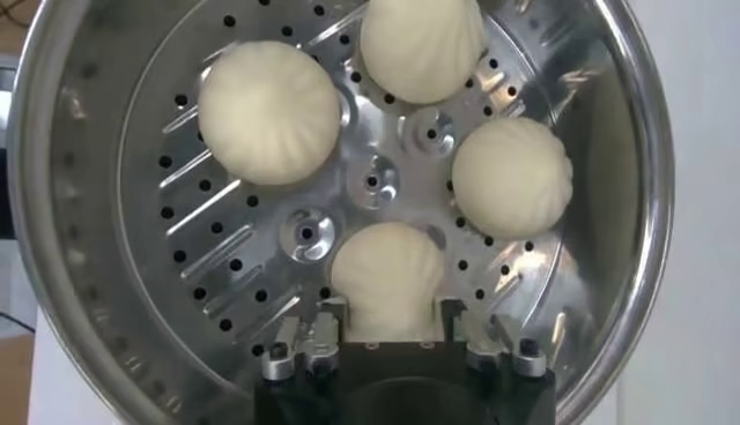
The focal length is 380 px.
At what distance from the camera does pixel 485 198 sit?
0.21 meters

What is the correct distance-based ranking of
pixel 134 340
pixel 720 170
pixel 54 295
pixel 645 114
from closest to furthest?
pixel 54 295
pixel 134 340
pixel 645 114
pixel 720 170

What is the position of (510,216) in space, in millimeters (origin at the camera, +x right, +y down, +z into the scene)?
(76, -2, 209)

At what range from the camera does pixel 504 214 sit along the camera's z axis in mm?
210

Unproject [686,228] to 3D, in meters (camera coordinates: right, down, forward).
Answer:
(0.359, 0.010, 0.431)

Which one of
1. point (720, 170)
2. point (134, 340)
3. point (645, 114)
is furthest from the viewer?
point (720, 170)

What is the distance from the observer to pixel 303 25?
23.0cm

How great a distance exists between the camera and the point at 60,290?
135 mm

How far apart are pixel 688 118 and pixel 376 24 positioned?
1.300ft

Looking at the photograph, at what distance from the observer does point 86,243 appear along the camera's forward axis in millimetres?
168

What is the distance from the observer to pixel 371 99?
0.23 metres

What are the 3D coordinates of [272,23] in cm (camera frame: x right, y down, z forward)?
(-6.0, -11.7, 22.6)

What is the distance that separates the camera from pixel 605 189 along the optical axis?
224mm

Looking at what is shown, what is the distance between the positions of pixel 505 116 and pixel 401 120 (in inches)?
2.74

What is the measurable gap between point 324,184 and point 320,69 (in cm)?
6.4

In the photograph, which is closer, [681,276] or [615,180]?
[615,180]

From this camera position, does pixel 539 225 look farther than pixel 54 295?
Yes

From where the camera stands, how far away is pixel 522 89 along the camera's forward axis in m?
0.25

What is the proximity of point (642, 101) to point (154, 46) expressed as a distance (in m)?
0.27

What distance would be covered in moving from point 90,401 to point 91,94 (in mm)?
287

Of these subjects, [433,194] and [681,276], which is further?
[681,276]

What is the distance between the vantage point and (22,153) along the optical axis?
13.6cm

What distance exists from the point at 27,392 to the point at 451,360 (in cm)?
122.4
